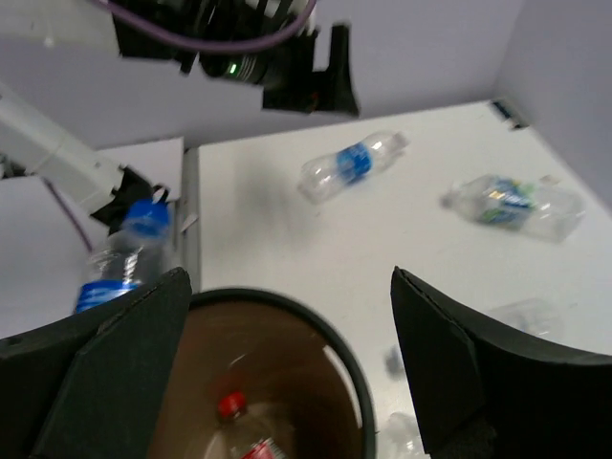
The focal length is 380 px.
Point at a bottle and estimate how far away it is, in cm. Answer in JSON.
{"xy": [326, 174], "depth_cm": 67.4}
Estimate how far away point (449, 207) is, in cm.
66.2
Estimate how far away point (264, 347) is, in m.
0.33
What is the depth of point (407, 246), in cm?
61.3
